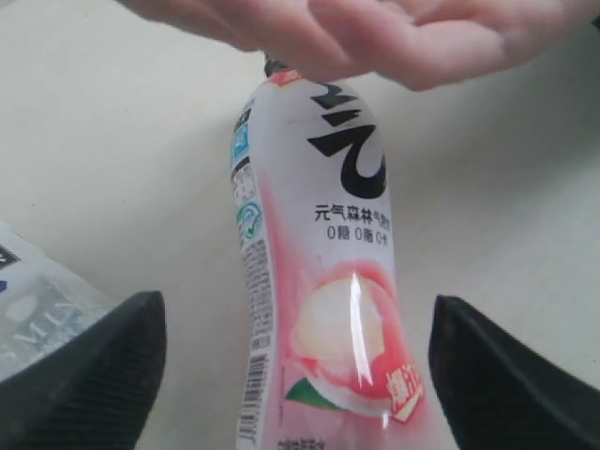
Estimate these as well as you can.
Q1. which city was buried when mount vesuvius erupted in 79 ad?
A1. pompeii was buried under ash from the eruption, along with nearby towns like herculaneum.

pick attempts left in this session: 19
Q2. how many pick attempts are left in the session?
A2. 19 pick attempts

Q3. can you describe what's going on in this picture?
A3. a pink and white drink bottle with chinese writing and a peach on its label is on a pale surface, with a person's hand over its top end. part of a clear plastic item shows at the left edge, and two dark, blurry gripper fingers poke in from the bottom.

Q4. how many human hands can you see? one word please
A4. one

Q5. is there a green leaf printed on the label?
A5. yes, there is

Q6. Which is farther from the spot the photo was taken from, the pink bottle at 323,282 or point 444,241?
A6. point 444,241

